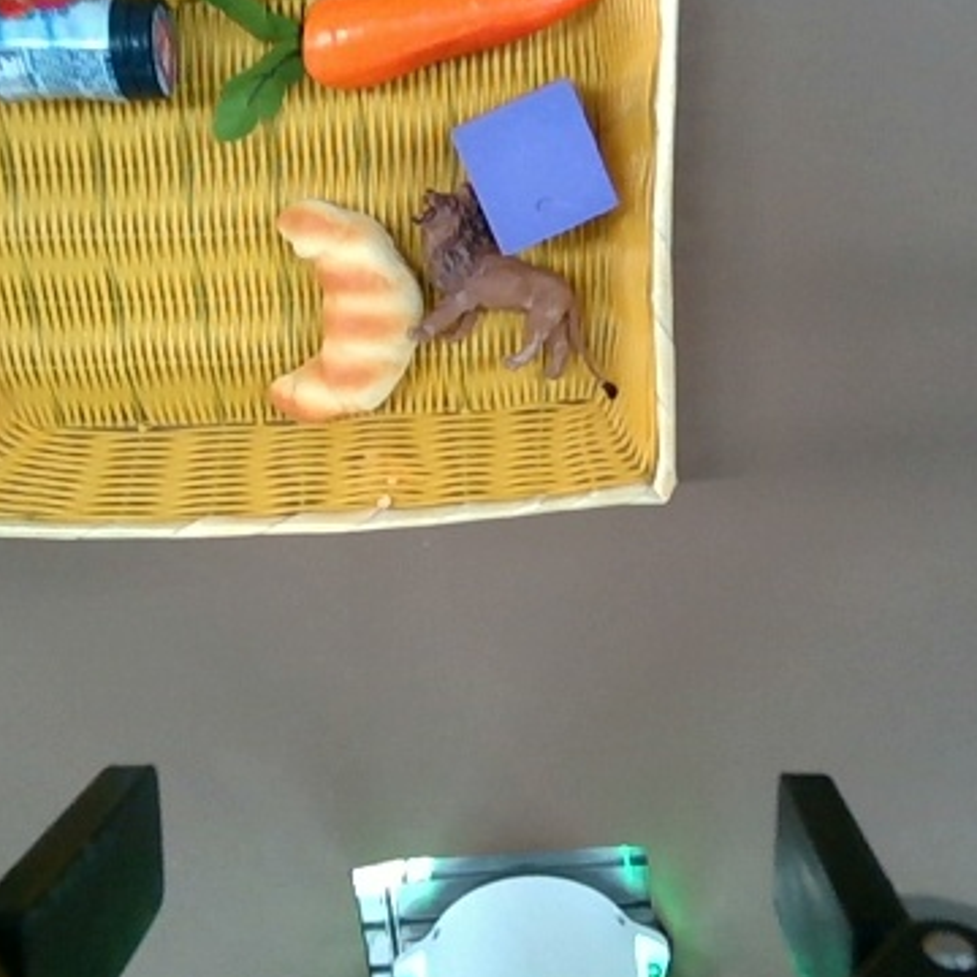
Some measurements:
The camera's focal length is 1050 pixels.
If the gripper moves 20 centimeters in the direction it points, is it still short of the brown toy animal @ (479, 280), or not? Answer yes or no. yes
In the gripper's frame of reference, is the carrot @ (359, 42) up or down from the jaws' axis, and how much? up 19.1 centimeters
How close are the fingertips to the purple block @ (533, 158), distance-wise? approx. 35.9 centimeters
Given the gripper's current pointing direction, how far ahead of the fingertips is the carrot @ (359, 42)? approx. 33.5 centimeters
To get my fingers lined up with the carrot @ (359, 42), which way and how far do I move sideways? left 7.2 centimeters
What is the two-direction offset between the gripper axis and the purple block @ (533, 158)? right 0.7 centimeters, then up 13.8 centimeters
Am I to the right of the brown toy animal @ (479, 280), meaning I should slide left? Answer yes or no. yes
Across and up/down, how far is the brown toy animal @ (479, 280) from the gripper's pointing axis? left 2.0 centimeters, then up 8.3 centimeters
